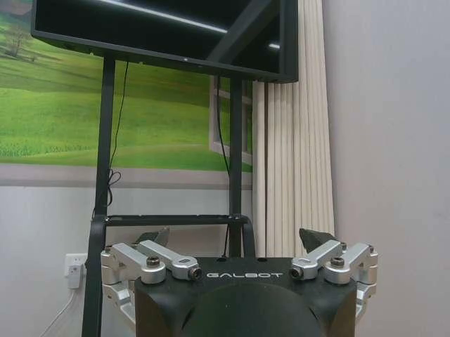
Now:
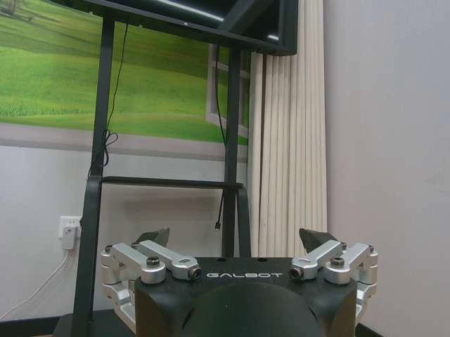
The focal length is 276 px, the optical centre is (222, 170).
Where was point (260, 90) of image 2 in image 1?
[263, 117]
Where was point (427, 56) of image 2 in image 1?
[432, 85]
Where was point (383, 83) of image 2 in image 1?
[387, 109]
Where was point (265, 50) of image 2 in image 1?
[266, 79]
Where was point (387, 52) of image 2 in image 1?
[390, 78]
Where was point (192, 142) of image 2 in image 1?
[196, 172]
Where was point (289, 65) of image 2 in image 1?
[291, 92]
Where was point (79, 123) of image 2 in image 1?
[83, 160]
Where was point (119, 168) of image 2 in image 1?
[123, 202]
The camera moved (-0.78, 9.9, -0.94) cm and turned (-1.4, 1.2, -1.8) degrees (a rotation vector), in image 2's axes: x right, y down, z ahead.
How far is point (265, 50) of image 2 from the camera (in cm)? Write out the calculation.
Same point in image 1: (266, 79)
Lens distortion: small
Without the rotation = (266, 79) rotated by (1.4, -1.2, 1.8) degrees = (263, 73)
Shift in y = 73 - 50 = 23 px
Pixels from centre = 73 - 170 = -97 px
Depth = (focal length * move down - pixels from centre * move ahead) / shift = (276 * 9.9 - (-97) * (-0.94)) / 23 = (2732.4 - 91.18) / 23 = 2641.22 / 23 = 114.8 cm
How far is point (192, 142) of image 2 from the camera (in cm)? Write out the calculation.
Same point in image 1: (196, 172)
Lens distortion: small
Without the rotation = (196, 172) rotated by (1.4, -1.2, 1.8) degrees = (190, 164)
Shift in y = 164 - 142 = 22 px
Pixels from centre = 164 - 170 = -6 px
Depth = (focal length * move down - pixels from centre * move ahead) / shift = (276 * 9.9 - (-6) * (-0.94)) / 22 = (2732.4 - 5.64) / 22 = 2726.76 / 22 = 123.9 cm
